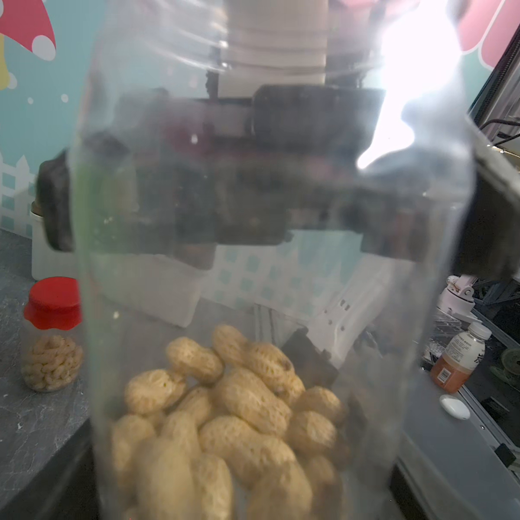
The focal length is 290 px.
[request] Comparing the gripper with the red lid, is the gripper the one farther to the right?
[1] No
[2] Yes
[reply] 2
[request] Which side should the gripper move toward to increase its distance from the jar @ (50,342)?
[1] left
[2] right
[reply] 2
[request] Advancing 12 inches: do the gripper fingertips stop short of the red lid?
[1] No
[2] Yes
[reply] 1
